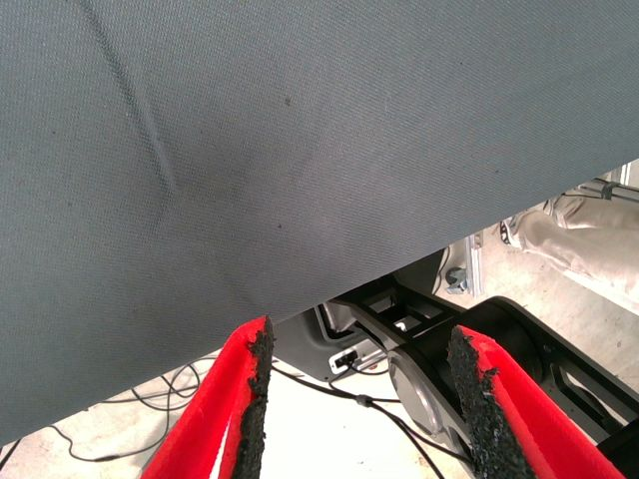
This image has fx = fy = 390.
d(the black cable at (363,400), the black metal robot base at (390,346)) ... 121 millimetres
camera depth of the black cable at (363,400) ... 641 millimetres
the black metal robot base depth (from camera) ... 590 millimetres
